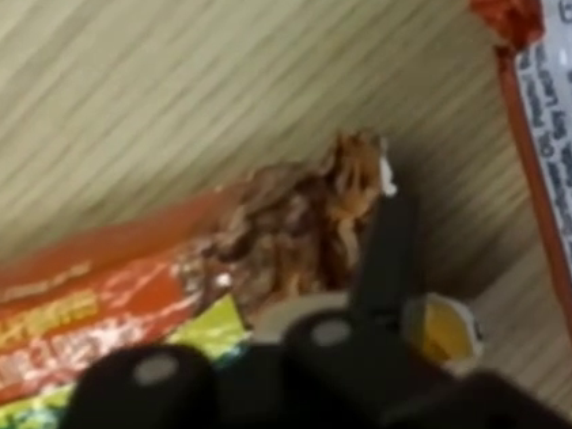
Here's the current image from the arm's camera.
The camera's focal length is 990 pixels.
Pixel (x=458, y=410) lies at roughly 0.093m from the camera.
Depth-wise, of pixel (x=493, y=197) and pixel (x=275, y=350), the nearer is pixel (x=275, y=350).
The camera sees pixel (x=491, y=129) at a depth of 0.181m.
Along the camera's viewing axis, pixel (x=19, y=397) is 0.181m out.
